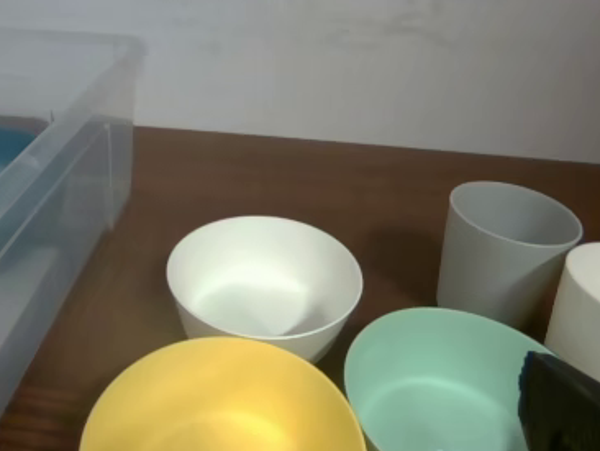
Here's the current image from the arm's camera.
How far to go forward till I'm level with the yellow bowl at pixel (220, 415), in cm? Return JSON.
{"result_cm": 13.3}

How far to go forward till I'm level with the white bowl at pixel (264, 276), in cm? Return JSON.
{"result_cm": 24.9}

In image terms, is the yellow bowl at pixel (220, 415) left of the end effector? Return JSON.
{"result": true}

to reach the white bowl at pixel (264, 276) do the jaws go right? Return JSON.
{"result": true}

